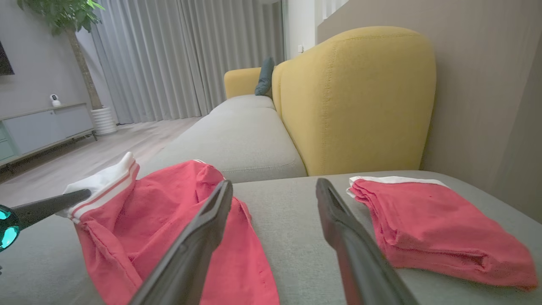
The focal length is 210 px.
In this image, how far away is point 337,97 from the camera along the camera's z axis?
50.1 cm

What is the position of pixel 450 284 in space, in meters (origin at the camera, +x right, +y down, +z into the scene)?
(0.182, 0.117, 0.204)

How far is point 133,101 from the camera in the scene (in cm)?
358.5

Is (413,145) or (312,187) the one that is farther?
(413,145)

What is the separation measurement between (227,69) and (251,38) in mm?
629

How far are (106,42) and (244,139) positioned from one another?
3.904 metres

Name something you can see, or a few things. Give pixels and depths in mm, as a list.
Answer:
- seat [296,226]: 298 mm
- yellow sofa back cushion [355,98]: 496 mm
- garment [169,228]: 253 mm

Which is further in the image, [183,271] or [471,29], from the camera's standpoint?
[471,29]

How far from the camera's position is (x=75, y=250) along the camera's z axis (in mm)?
289

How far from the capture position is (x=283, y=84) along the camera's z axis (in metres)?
1.286

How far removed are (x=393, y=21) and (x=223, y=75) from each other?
3.302 m

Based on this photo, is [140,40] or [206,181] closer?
[206,181]

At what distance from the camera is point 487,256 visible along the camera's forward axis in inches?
7.41

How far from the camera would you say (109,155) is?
6.751 feet

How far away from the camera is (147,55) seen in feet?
10.762

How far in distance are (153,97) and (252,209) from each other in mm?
4024

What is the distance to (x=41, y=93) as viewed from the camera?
227.2cm

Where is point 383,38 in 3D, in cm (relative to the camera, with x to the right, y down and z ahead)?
(25.5, -29.9, 46.5)
